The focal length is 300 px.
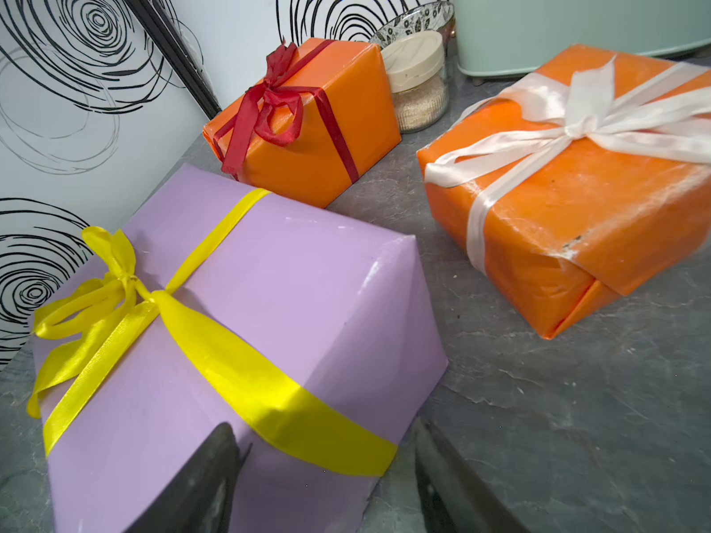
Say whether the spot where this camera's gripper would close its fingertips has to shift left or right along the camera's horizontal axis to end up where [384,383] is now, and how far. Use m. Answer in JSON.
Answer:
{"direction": "right", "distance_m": 0.023}

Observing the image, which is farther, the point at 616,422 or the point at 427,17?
the point at 427,17

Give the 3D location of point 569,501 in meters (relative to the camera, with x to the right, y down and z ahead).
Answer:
(0.108, 0.112, 0.165)

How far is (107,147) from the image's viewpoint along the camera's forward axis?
56.7cm

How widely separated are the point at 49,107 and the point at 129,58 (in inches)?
7.50

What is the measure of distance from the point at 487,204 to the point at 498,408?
11.8cm

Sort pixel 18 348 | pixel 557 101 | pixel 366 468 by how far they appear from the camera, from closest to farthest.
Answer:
pixel 366 468 → pixel 557 101 → pixel 18 348

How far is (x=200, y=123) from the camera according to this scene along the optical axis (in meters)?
0.736

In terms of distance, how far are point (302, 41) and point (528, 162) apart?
548 mm

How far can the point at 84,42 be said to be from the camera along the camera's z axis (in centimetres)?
51.5

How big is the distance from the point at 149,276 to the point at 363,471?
0.508ft

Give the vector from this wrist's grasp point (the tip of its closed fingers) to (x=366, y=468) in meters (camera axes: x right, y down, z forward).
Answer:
(0.015, 0.043, 0.054)

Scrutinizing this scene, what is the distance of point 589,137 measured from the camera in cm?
18.0

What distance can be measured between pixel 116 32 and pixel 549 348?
2.837ft

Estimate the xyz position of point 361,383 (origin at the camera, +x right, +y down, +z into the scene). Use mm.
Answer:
(2, 46, 125)

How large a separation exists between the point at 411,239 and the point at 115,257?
0.550ft

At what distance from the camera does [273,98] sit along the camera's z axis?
298 millimetres

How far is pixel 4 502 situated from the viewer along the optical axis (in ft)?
0.918

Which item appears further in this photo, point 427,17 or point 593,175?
point 427,17

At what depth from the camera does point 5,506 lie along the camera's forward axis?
0.276 meters

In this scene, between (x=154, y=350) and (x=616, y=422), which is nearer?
(x=154, y=350)

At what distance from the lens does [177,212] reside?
195 millimetres

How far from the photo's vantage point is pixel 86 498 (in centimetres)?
9.8

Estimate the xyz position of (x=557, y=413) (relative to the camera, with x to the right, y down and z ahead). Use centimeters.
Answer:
(11.5, 7.9, 18.6)

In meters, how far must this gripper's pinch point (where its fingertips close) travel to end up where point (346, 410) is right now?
0.029

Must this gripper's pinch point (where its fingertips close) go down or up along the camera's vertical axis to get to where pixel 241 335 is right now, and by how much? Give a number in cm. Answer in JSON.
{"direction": "up", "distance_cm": 2.4}

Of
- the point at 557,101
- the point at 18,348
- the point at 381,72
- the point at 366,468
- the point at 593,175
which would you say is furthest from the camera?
the point at 18,348
